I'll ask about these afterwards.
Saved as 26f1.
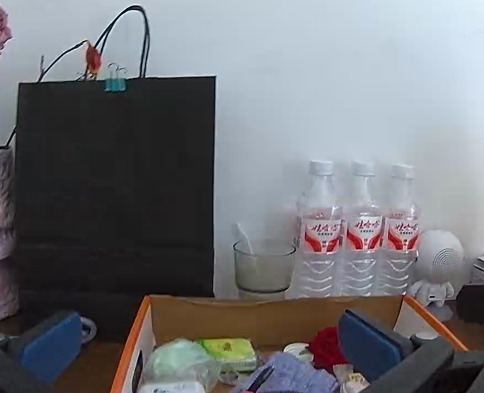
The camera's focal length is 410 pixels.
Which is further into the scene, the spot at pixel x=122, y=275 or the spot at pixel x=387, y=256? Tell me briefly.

That would be the spot at pixel x=387, y=256.

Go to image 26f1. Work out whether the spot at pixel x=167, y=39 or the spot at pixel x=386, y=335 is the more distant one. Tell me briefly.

The farther one is the spot at pixel x=167, y=39.

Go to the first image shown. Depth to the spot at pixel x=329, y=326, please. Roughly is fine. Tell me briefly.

Roughly 49 cm from the viewpoint.

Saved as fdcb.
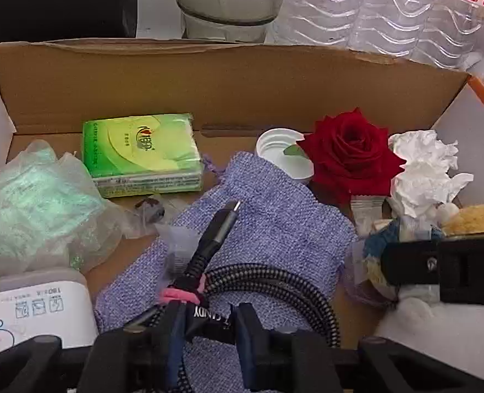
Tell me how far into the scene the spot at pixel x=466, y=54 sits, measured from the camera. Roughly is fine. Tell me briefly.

It's roughly 33 cm from the lens.

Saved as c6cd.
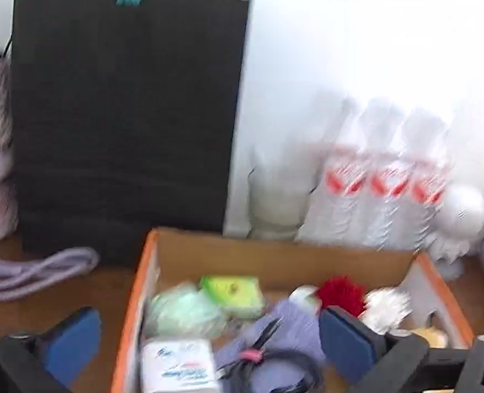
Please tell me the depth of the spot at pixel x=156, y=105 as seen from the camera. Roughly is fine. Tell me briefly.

Roughly 40 cm from the viewpoint.

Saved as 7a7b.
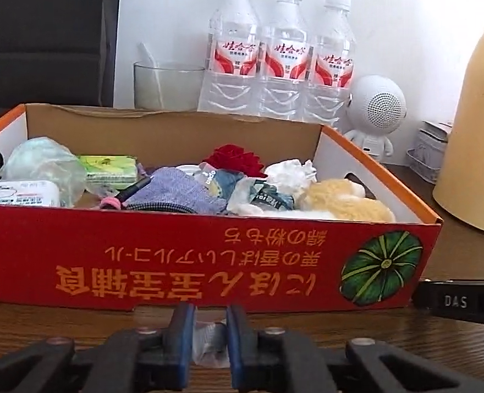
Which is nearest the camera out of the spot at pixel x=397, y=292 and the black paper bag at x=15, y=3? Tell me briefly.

The spot at pixel x=397, y=292 sits closer.

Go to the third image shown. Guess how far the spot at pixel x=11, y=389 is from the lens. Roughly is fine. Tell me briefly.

Close to 7 cm.

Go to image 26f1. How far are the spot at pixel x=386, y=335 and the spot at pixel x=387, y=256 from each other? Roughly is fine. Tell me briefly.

I'd say 49 cm.

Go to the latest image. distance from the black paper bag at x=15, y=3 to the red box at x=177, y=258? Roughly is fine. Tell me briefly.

About 33 cm, straight-line.

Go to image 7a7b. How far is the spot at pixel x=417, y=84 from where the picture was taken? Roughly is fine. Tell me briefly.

Close to 57 cm.

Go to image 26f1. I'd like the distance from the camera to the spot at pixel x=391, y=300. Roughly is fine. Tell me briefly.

Around 49 cm.

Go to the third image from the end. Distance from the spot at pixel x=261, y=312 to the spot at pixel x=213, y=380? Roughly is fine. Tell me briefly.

Around 4 cm.

